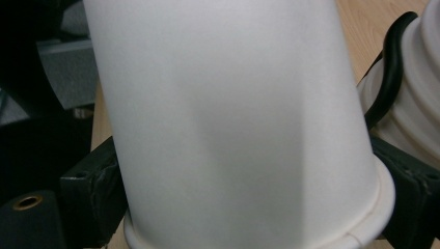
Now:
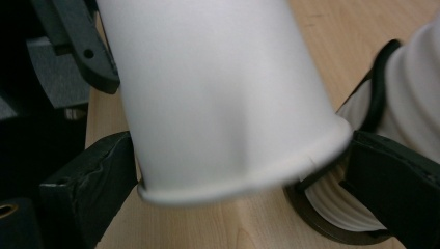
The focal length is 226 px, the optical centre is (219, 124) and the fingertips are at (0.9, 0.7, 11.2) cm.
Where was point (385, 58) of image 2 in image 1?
[400, 32]
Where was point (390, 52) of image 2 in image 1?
[406, 25]
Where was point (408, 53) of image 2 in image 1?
[426, 22]
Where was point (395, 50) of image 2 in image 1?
[411, 22]
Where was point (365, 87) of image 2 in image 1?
[378, 66]
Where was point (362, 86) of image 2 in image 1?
[374, 66]
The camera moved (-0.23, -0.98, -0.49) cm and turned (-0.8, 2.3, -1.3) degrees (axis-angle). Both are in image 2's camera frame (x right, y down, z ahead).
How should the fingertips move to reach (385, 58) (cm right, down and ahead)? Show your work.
In image 1: (400, 32)
Lens distortion: small
Corrected for the turn = (400, 32) rotated by (0.8, -2.3, 1.3) degrees = (389, 35)
Shift in y = 35 − 58 = -23 px
Pixels from centre = 35 − 124 = -89 px
Depth = (focal length × move down − pixels from centre × move ahead) / shift = (226 × (-0.98) − (-89) × (-0.49)) / (-23) = (-221.48 − 43.61) / (-23) = -265.09 / (-23) = 11.5 cm
Right of the camera = (x − centre x) × depth / focal length = (385 − 219) × 11.5 / 226 = 8.4 cm
Down from the camera = (y − centre y) × depth / focal length = (58 − 124) × 11.5 / 226 = -3.4 cm
Offset = (right, down, depth) − fingertips = (8.4, -3.4, 11.5) − (0.9, 0.7, 11.2) = (7.5, -4.1, 0.3) cm
Is that point where the fingertips would close? no
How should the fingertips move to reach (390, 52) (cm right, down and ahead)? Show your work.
In image 1: (406, 25)
Lens distortion: small
Corrected for the turn = (406, 25) rotated by (0.8, -2.3, 1.3) degrees = (394, 28)
Shift in y = 28 − 52 = -24 px
Pixels from centre = 28 − 124 = -96 px
Depth = (focal length × move down − pixels from centre × move ahead) / shift = (226 × (-0.98) − (-96) × (-0.49)) / (-24) = (-221.48 − 47.04) / (-24) = -268.52 / (-24) = 11.2 cm
Right of the camera = (x − centre x) × depth / focal length = (390 − 219) × 11.2 / 226 = 8.5 cm
Down from the camera = (y − centre y) × depth / focal length = (52 − 124) × 11.2 / 226 = -3.6 cm
Offset = (right, down, depth) − fingertips = (8.5, -3.6, 11.2) − (0.9, 0.7, 11.2) = (7.6, -4.3, 0.0) cm
Is that point where the fingertips would close? no
